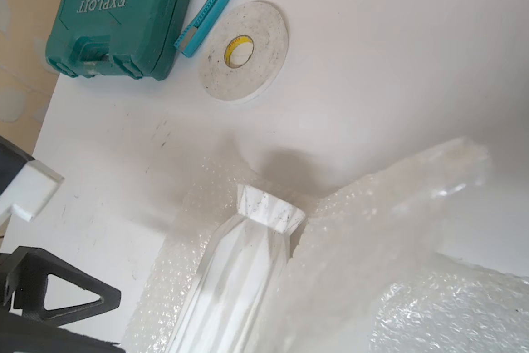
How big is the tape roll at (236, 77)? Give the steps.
Actual size ≈ 12.4 cm
Edge pixels: (228, 101), (262, 2)
Apparent size = √((262 - 228)² + (101 - 2)²) = 105 px
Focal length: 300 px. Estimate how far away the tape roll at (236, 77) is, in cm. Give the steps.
Depth = focal length · actual size / apparent size = 300 · 12.4 / 105 = 35.4 cm
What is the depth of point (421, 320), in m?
0.252
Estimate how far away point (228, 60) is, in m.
0.388
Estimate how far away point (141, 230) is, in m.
0.406
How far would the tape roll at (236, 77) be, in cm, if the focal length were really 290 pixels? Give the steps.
Depth = focal length · actual size / apparent size = 290 · 12.4 / 105 = 34.2 cm
